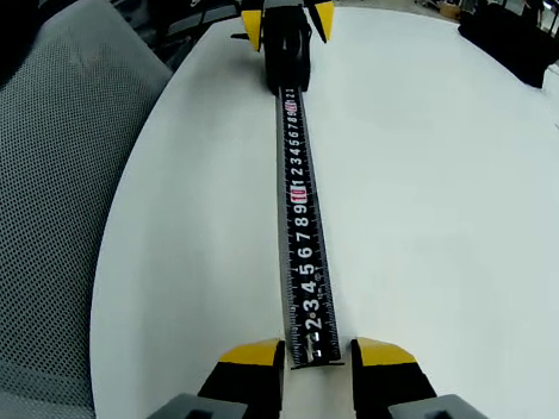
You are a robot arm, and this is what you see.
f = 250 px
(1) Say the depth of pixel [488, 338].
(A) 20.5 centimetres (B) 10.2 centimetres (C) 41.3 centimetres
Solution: (B) 10.2 centimetres
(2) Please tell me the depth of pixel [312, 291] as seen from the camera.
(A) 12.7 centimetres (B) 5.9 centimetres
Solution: (A) 12.7 centimetres
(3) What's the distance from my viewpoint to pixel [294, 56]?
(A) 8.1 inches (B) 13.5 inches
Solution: (A) 8.1 inches
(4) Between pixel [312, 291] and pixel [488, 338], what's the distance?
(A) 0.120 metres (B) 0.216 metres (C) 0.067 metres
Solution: (A) 0.120 metres
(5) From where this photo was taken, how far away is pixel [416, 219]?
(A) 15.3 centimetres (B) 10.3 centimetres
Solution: (A) 15.3 centimetres
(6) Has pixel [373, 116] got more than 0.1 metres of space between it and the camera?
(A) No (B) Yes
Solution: (B) Yes
